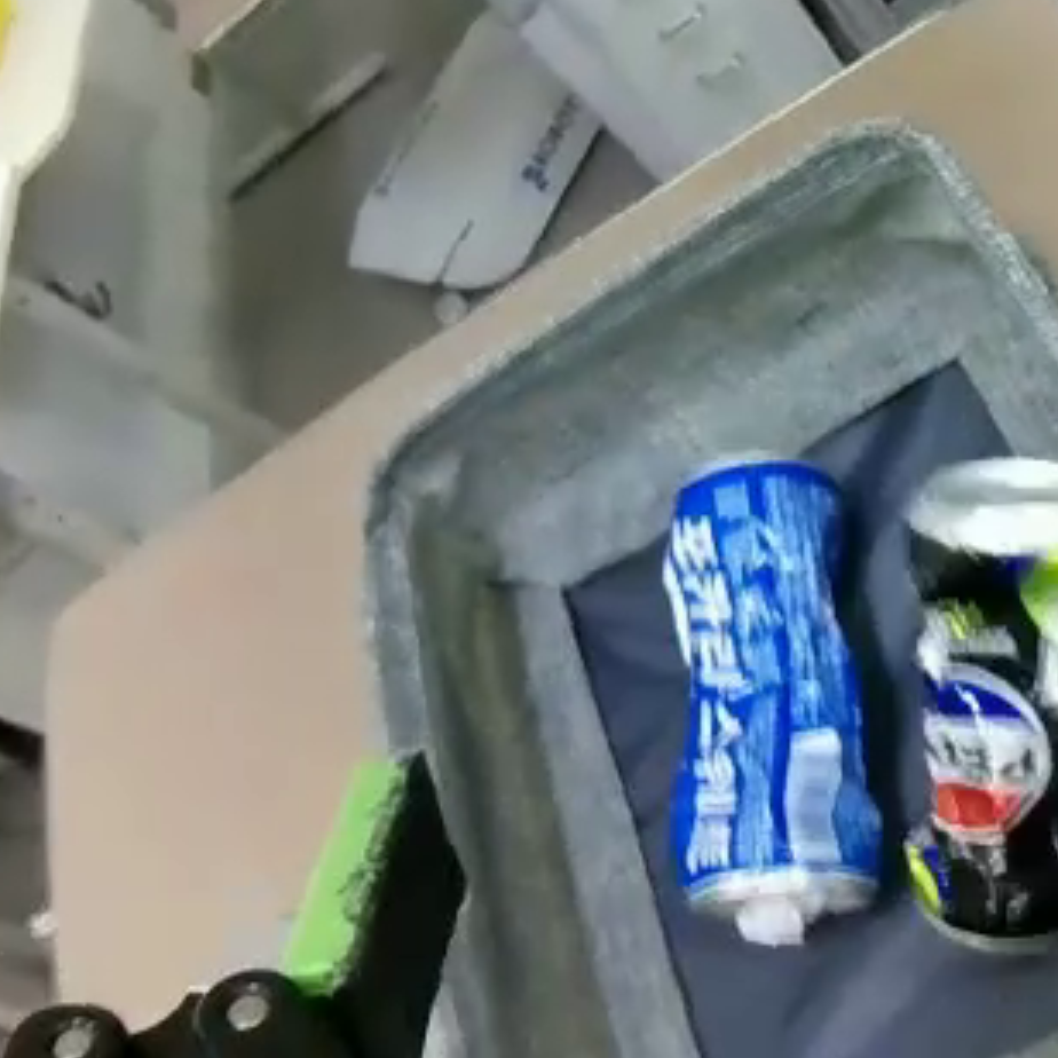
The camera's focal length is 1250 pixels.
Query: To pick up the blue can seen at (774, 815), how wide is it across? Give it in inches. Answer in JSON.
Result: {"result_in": 1.9}
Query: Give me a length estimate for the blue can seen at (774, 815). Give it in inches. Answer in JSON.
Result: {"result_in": 5.5}
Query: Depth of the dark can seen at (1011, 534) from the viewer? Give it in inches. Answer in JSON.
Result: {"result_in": 11.3}
